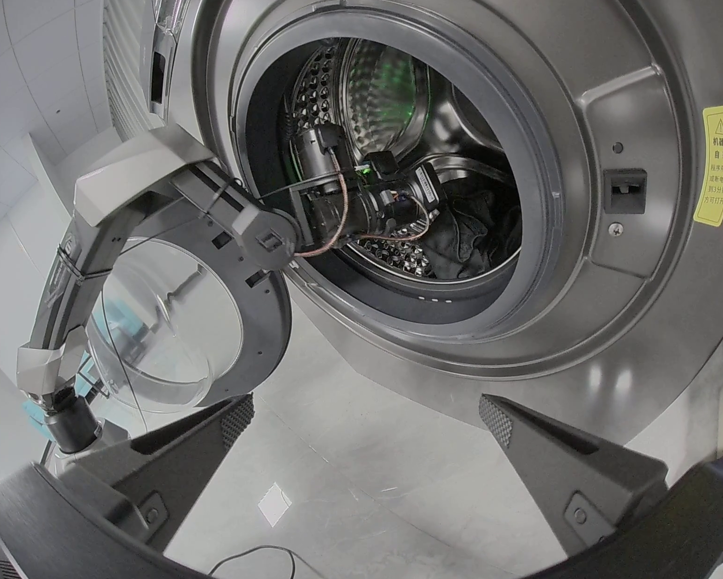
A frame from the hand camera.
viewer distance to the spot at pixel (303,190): 224 mm
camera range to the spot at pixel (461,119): 313 mm
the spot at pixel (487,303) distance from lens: 215 mm
